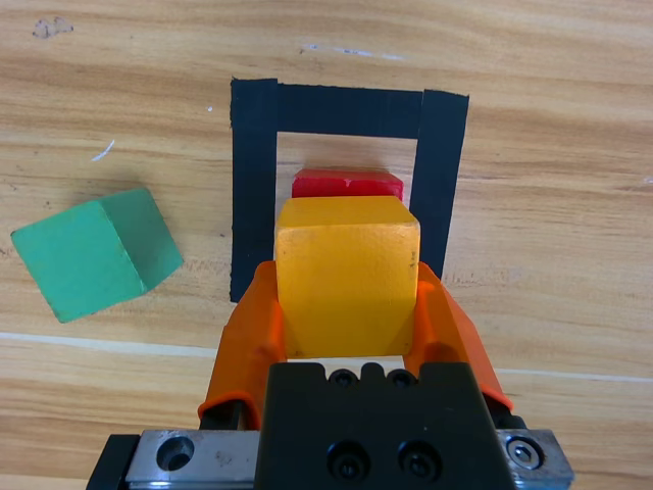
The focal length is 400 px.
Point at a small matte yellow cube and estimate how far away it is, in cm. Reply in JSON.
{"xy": [348, 250], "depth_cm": 10.8}
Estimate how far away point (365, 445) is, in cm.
6.4
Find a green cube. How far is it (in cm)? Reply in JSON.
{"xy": [96, 255], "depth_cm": 15.1}
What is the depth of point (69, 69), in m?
0.171
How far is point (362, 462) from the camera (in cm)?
6.4
